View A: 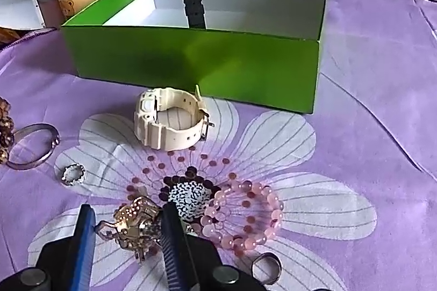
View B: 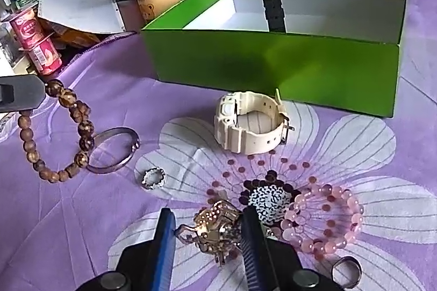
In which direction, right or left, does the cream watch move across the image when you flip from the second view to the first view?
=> Left
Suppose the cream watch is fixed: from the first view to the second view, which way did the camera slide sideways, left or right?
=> Left
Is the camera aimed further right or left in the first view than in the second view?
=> Right
